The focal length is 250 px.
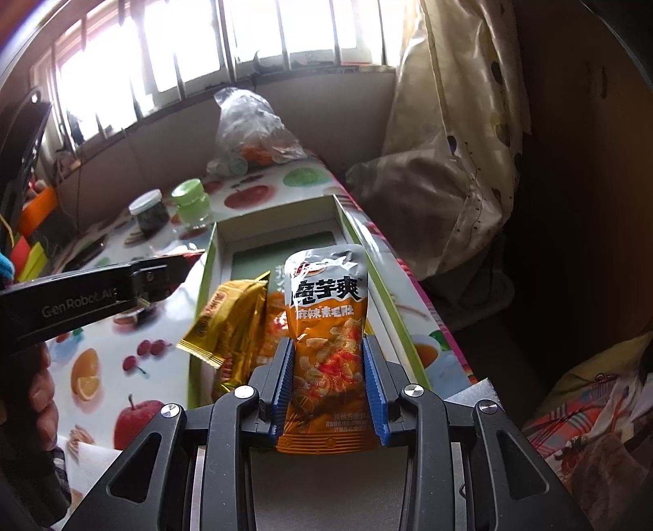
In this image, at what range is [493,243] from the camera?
554mm

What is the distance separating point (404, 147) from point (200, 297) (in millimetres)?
631

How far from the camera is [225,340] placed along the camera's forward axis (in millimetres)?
158

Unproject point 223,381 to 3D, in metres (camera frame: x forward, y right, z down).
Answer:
(0.148, -0.068, 0.069)

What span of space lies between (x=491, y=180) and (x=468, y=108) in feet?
0.553

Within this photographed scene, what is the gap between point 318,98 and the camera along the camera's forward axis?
1.761ft

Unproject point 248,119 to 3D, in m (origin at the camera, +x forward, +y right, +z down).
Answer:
(0.409, -0.152, -0.313)

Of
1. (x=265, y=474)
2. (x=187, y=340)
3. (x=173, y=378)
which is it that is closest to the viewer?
(x=265, y=474)

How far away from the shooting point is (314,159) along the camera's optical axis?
50.1 centimetres

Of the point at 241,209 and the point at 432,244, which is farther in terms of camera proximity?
the point at 432,244

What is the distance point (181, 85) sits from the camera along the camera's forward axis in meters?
0.424

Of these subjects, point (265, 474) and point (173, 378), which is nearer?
point (265, 474)

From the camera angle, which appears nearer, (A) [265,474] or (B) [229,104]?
(A) [265,474]

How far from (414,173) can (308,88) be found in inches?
13.84

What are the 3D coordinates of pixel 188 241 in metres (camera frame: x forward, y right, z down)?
(0.331, -0.204, -0.055)

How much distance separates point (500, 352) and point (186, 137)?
1147mm

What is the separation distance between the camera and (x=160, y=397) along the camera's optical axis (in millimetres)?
164

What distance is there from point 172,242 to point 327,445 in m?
0.365

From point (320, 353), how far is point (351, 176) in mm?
622

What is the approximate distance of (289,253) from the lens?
27.1cm

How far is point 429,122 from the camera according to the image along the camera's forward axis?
20.78 inches

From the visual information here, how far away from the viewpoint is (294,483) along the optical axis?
0.115 meters

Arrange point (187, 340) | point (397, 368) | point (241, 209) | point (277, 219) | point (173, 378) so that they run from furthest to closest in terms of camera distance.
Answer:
point (241, 209), point (277, 219), point (173, 378), point (187, 340), point (397, 368)
